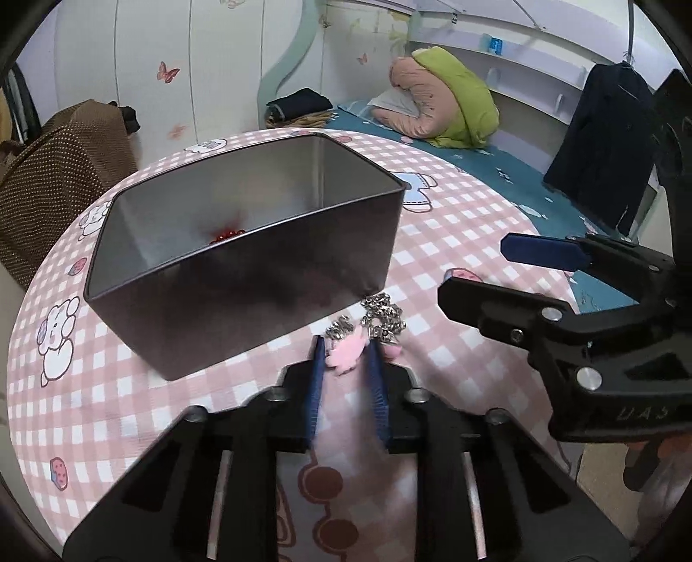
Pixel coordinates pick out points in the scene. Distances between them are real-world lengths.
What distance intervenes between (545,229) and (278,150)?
3.218 ft

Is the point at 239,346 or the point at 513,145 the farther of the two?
the point at 513,145

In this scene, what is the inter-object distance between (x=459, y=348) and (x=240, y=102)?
156.9 cm

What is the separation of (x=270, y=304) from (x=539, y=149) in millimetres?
1754

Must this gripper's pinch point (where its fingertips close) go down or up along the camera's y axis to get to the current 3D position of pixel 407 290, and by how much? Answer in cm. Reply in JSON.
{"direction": "up", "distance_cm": 2.7}

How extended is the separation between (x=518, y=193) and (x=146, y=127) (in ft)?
5.915

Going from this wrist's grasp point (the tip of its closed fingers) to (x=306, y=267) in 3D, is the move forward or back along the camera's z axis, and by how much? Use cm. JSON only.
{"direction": "back", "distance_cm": 2.1}

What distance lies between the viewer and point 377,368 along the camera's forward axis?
0.097m

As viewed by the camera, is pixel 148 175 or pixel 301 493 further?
pixel 148 175

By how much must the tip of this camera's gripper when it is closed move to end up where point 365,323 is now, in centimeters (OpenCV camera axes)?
(1.0, -1.0, 1.2)

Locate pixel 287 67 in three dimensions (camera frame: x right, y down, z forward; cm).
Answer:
(-33.5, -119.1, 112.4)

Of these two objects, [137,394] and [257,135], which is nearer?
[137,394]

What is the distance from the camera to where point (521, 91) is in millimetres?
1006

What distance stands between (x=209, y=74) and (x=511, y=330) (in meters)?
1.557

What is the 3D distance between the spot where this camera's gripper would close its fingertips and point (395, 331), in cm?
2.9

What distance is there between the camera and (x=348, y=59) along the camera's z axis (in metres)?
1.282

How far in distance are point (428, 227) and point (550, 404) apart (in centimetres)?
16.1

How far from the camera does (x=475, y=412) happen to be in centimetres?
10.8

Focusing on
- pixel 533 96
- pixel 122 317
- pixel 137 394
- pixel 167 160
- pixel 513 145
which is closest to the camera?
pixel 122 317

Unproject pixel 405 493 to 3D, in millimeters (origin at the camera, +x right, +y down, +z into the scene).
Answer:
(25, 91, 83)

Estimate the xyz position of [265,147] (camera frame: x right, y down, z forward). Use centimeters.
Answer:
(-5.2, -8.3, 15.0)

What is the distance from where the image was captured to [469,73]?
1029 millimetres

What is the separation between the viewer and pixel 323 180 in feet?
0.605

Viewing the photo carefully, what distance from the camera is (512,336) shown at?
0.072m

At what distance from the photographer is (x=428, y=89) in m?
1.061

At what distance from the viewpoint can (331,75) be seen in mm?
1319

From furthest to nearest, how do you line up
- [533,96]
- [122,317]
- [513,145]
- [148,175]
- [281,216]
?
[513,145], [533,96], [148,175], [281,216], [122,317]
